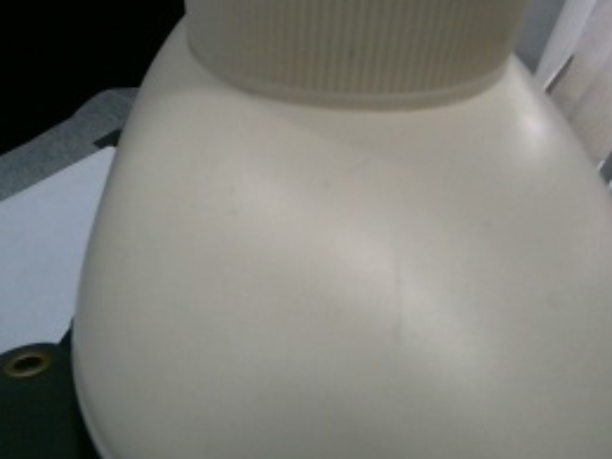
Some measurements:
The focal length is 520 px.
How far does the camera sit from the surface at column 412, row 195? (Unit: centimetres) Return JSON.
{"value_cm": 6.2}
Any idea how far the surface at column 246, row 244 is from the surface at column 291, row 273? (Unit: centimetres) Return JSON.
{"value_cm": 0.6}
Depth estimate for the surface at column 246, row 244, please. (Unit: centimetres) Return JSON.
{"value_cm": 6.0}
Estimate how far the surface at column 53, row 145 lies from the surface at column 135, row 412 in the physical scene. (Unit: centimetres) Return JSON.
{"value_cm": 160.9}
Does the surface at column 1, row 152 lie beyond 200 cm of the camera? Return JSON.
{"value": false}
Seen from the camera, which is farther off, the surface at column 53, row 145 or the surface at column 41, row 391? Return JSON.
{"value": "surface at column 53, row 145"}
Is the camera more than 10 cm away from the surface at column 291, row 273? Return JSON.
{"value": false}
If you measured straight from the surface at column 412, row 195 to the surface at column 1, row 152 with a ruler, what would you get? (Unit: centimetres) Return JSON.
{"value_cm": 158.0}
